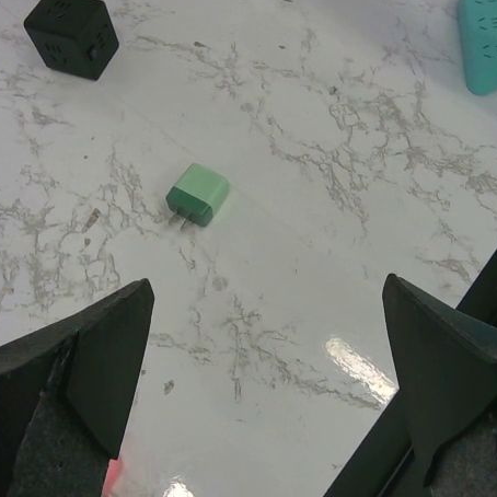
Question: If I widen the canvas only on the side where the black cube at (69, 26) lies relative to the gripper, do I extend the right or left edge?
Answer: left

Question: If the black cube at (69, 26) is the target, is a rightward correction in the camera view the wrong move?
Answer: yes

